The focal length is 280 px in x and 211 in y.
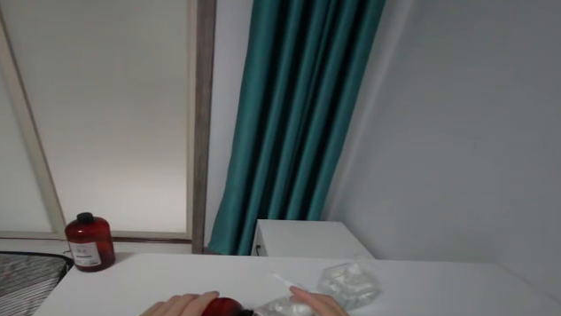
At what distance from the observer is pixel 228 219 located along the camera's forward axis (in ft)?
4.330

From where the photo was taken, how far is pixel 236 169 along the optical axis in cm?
121.2

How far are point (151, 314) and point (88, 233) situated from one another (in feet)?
0.854

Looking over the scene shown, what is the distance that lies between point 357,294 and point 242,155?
82.9cm

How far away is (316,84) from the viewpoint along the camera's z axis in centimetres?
111.4

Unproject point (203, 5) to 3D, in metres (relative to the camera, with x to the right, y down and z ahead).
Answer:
(-0.275, -0.696, 1.043)

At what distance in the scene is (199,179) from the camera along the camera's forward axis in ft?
4.351

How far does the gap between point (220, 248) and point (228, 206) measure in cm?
37.9

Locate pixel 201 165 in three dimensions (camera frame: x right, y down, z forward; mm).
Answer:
(-374, 44, 1287)

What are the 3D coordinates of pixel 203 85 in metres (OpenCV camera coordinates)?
(-0.316, -0.387, 1.155)

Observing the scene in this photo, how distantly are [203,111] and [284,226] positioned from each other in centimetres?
74.1

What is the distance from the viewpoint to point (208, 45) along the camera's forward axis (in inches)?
43.00

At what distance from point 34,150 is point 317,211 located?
150.1cm

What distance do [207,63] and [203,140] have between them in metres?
0.399

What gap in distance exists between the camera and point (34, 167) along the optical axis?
129.6 cm

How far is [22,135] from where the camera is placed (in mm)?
1184

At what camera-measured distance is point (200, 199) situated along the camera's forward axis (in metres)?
1.375

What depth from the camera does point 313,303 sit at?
0.946 ft
